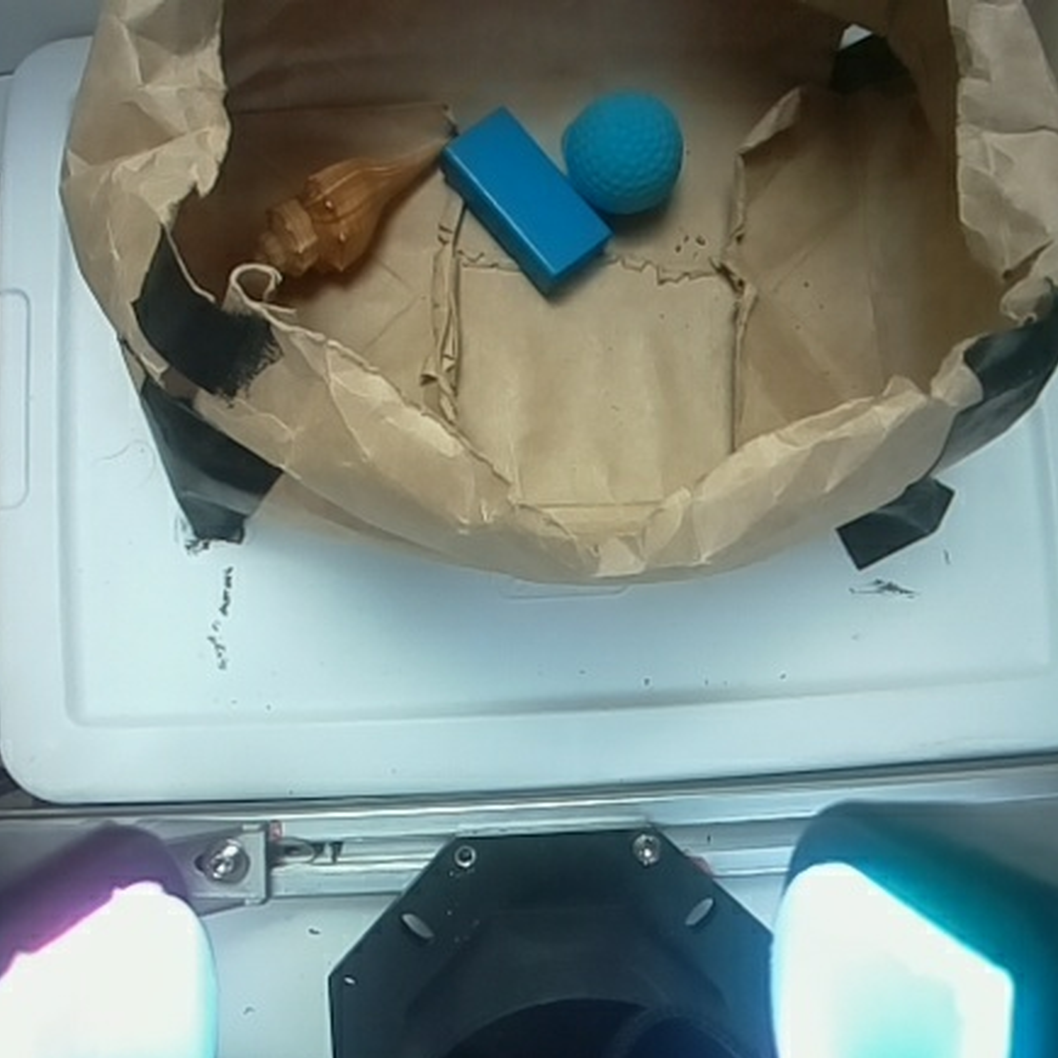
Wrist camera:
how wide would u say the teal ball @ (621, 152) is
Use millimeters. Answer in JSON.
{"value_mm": 40}
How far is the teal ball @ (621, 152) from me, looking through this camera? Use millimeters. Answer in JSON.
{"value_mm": 257}
